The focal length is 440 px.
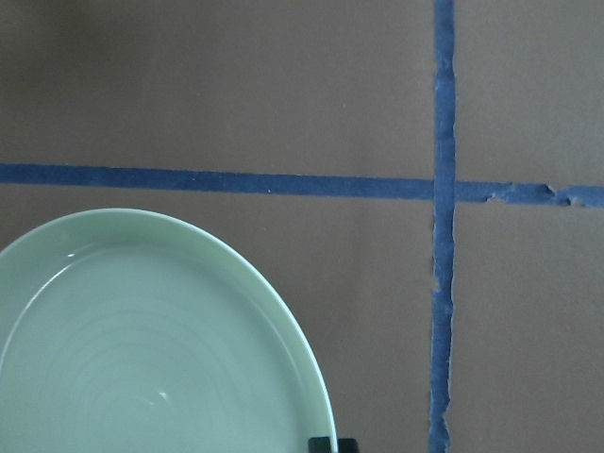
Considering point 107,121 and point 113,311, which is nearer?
point 113,311

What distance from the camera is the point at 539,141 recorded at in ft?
0.686

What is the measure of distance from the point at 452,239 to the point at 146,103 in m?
0.162

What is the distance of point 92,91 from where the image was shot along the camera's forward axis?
218 millimetres

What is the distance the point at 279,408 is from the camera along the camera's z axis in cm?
18.6

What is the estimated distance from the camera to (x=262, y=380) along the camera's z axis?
7.40 inches

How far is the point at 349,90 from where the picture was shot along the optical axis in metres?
0.214

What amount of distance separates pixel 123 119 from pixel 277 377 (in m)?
0.144

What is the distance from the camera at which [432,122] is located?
21.2 centimetres

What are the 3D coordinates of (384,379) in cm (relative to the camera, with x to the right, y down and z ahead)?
(3.8, 7.0, 20.3)

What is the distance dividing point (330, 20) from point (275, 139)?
0.215 ft

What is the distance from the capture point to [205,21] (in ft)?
0.716

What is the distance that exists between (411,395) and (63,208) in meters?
0.189

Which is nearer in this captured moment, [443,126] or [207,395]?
[207,395]

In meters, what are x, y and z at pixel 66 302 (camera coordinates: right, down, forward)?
(-0.104, 0.033, 0.193)

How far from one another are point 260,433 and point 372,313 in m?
0.072

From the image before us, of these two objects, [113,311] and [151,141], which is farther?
[151,141]

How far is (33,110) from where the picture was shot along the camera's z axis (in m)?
0.218

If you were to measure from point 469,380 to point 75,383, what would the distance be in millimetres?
177

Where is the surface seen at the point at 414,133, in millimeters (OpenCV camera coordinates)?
(54, -46, 211)

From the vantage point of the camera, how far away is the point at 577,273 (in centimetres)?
20.3
